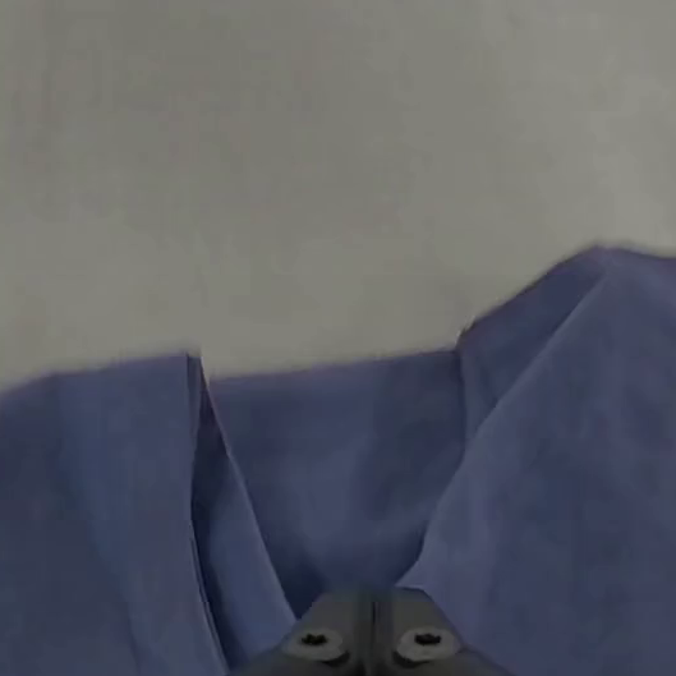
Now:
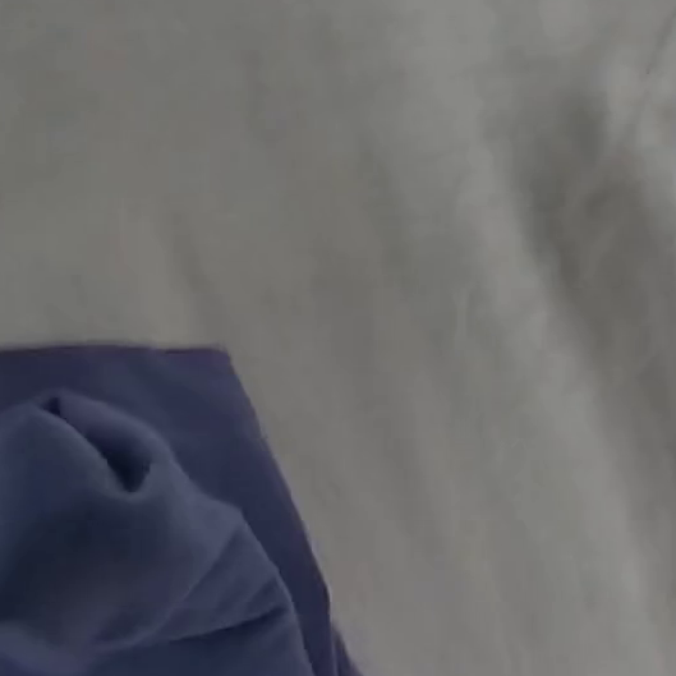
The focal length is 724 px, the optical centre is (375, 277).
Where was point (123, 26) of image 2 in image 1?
[398, 138]
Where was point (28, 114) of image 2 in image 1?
[342, 189]
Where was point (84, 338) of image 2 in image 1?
[408, 340]
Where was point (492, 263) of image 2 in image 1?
out of view
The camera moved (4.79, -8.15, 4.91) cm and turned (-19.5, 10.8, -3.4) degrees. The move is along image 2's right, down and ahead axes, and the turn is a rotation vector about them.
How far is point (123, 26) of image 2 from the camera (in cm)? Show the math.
Match in image 1: (398, 138)
Lens distortion: too large to triangulate
Depth by eye ~ 23.6 cm
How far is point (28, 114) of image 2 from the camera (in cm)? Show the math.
Match in image 1: (342, 189)
Lens distortion: too large to triangulate
Depth by eye ~ 20.8 cm
